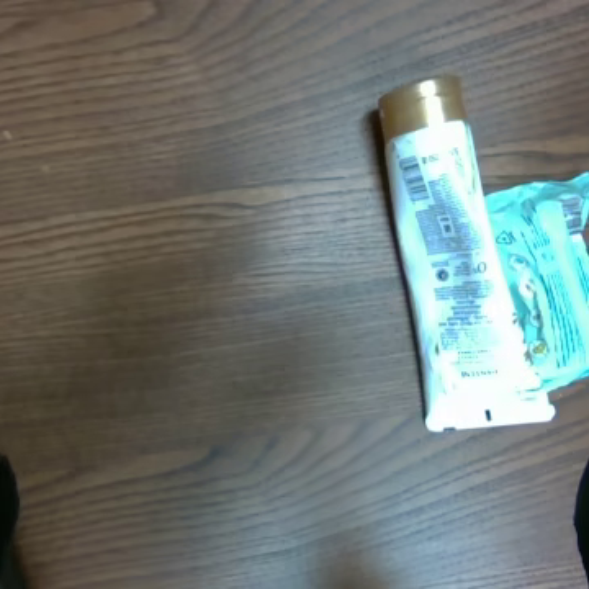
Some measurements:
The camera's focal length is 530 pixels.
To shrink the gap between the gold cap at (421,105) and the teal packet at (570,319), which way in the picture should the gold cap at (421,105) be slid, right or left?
Right

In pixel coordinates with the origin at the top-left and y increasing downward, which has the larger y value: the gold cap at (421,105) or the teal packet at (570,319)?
The teal packet

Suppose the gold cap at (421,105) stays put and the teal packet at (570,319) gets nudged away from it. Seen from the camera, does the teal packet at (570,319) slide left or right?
Right

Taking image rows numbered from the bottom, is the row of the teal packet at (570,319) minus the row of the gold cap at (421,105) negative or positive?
Negative

